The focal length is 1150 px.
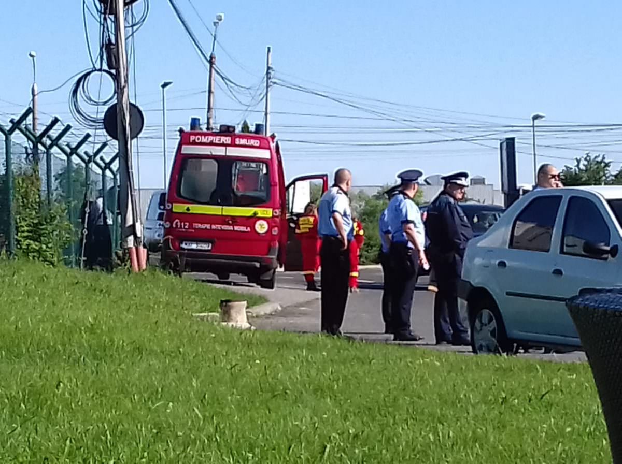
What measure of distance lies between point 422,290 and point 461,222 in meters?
10.2

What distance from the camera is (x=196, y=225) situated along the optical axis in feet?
64.9

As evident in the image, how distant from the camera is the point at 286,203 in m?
21.1

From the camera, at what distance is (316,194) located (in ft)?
141

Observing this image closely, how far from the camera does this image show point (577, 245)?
9.40m

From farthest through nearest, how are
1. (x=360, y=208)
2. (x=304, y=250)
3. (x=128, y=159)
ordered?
1. (x=360, y=208)
2. (x=304, y=250)
3. (x=128, y=159)

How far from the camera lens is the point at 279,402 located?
6539 mm

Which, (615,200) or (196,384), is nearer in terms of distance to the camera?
(196,384)

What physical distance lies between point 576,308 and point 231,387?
403 centimetres

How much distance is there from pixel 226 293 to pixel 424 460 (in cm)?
1115

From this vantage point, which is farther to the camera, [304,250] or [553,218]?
[304,250]

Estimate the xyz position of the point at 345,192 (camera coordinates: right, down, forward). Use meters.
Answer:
(0.36, -0.41, 11.92)

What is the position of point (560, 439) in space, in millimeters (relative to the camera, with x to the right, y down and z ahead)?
(1257, 1046, 5805)

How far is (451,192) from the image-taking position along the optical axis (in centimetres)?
1210

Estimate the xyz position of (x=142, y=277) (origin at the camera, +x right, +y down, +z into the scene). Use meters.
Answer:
(-2.33, 0.63, 15.92)

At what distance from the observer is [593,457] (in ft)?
17.8

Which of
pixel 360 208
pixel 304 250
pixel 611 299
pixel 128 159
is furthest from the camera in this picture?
pixel 360 208

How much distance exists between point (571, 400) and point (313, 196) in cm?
3452

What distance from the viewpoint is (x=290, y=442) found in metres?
5.54

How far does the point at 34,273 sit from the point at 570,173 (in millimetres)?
32824

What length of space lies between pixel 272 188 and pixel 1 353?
12.1m

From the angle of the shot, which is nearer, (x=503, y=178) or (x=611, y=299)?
(x=611, y=299)

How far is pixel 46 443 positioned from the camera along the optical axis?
535cm
